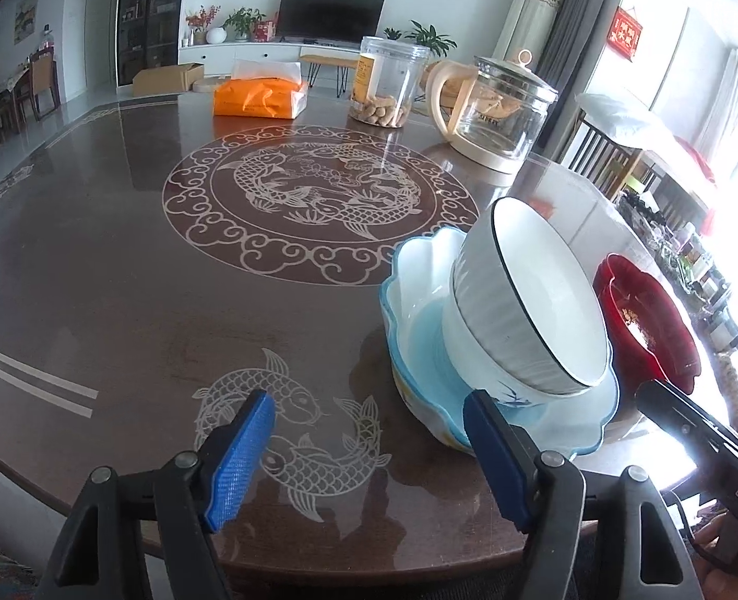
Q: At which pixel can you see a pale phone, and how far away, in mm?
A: There isn't a pale phone in this view.
Q: From this vantage point, how far off is the spot at x=557, y=197? Answer in a sentence.
A: The camera is 486 millimeters from the spot at x=557, y=197.
Q: what is distance of the spot at x=542, y=425 to the camera
Answer in a sentence.
A: It's about 179 millimeters away.
Q: What's the camera's distance to the dark brown round table near x=103, y=275? Tell me briefly.
A: Depth: 195 millimeters.
Q: Find an orange tissue pack and give the pixel.
A: x=259, y=98
